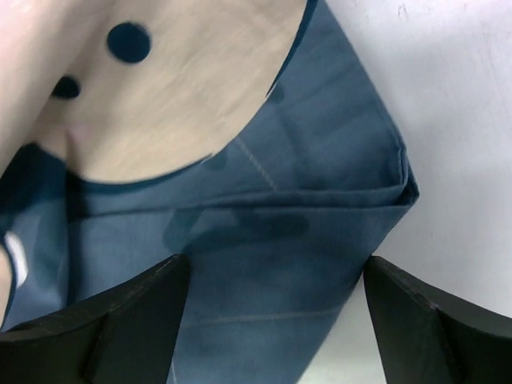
<question>How far are the pincers' tips from the cloth seen at column 278, row 218? Give it in cm. Round it.</question>
<answer>Approx. 2 centimeters.</answer>
